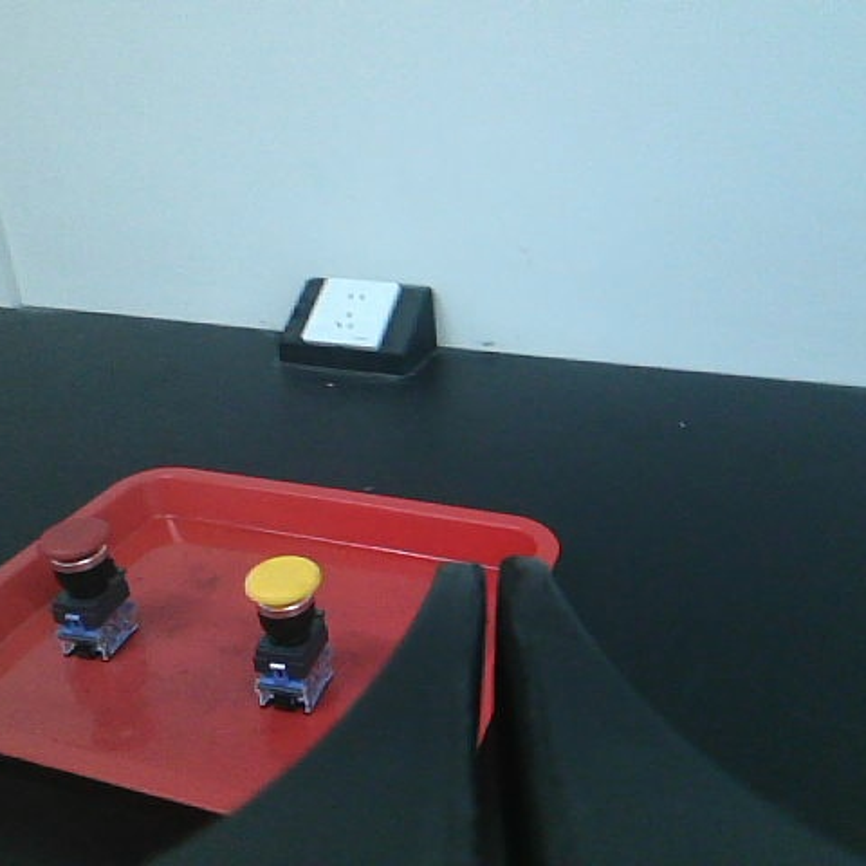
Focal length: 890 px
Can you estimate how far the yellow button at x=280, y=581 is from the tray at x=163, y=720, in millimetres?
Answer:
distance from the tray at x=163, y=720 to the yellow button at x=280, y=581 is roughly 100mm
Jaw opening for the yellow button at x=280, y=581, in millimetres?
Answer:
The yellow button at x=280, y=581 is approximately 38mm in width.
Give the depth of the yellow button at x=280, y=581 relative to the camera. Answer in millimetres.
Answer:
From the viewpoint of this photo, the yellow button at x=280, y=581 is 462mm away.
